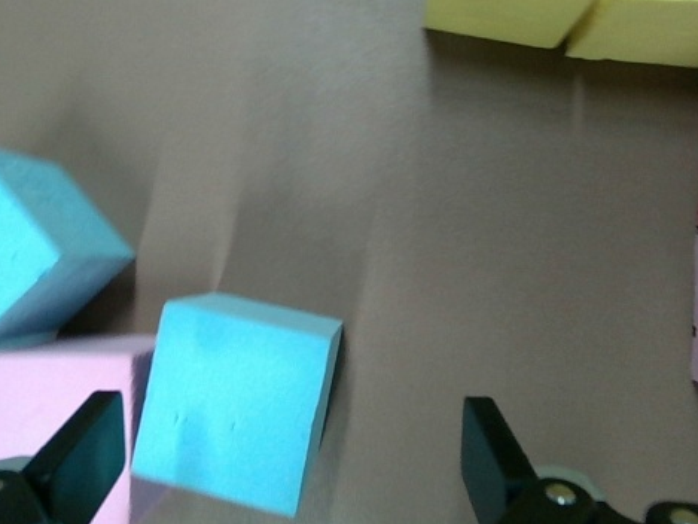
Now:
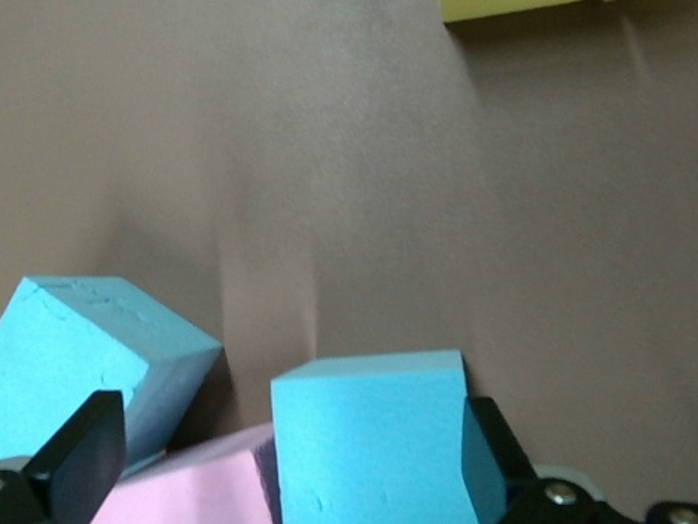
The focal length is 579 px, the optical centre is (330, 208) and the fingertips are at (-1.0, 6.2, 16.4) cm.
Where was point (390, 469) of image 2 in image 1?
[244, 405]
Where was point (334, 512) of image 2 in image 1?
[185, 427]
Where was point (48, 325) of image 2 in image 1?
out of view
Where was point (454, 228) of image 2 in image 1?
[372, 214]
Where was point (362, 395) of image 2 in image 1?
[241, 336]
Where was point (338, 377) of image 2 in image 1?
[225, 315]
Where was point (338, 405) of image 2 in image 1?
[217, 339]
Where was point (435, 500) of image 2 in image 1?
[274, 440]
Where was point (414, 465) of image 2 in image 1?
[266, 407]
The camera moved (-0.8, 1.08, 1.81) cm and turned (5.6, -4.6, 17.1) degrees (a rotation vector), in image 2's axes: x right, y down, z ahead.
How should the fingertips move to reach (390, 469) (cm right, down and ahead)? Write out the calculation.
In image 1: (244, 405)
Lens distortion: small
With the camera's turn undone = (244, 405) rotated by (-5.6, 4.6, -17.1) degrees = (360, 479)
Shift in x = 360 − 390 = -30 px
Pixels from centre = 360 − 330 = 30 px
Depth = (focal length × move right − pixels from centre × move ahead) / shift = (579 × (-0.8) − 30 × 1.81) / (-30) = (-463.2 − 54.3) / (-30) = -517.5 / (-30) = 17.2 cm
Right of the camera = (x − centre x) × depth / focal length = (390 − 330) × 17.2 / 579 = 1.8 cm
Down from the camera = (y − centre y) × depth / focal length = (469 − 208) × 17.2 / 579 = 7.8 cm
From the fingertips = (right, down, depth) − fingertips = (1.8, 7.8, 17.2) − (-1.0, 6.2, 16.4) = (2.8, 1.6, 0.8) cm
Between the fingers? maybe
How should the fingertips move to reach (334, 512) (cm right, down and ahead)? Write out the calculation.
In image 1: (185, 427)
Lens distortion: small
With the camera's turn undone = (185, 427) rotated by (-5.6, 4.6, -17.1) degrees = (309, 518)
Shift in x = 309 − 334 = -25 px
Pixels from centre = 309 − 330 = -21 px
Depth = (focal length × move right − pixels from centre × move ahead) / shift = (579 × (-0.8) − (-21) × 1.81) / (-25) = (-463.2 − (-38.01)) / (-25) = -425.19 / (-25) = 17.0 cm
Right of the camera = (x − centre x) × depth / focal length = (334 − 330) × 17.0 / 579 = 0.1 cm
Down from the camera = (y − centre y) × depth / focal length = (512 − 208) × 17.0 / 579 = 8.9 cm
From the fingertips = (right, down, depth) − fingertips = (0.1, 8.9, 17.0) − (-1.0, 6.2, 16.4) = (1.1, 2.7, 0.6) cm
Between the fingers? no
